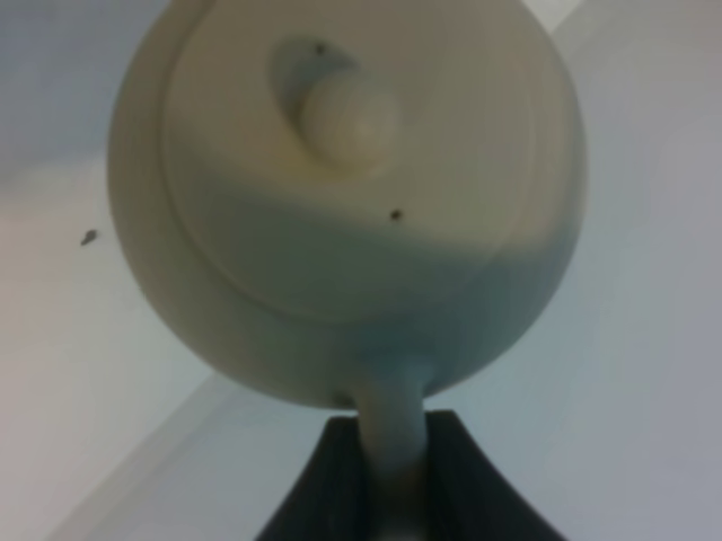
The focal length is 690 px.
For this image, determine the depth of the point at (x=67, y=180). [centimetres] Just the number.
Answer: 24.5
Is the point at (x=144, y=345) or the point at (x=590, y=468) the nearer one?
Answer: point at (x=144, y=345)
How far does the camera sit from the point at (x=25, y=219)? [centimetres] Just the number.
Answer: 24.4
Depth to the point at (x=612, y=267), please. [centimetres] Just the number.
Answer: 45.7
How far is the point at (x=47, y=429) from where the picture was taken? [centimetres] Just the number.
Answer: 36.4
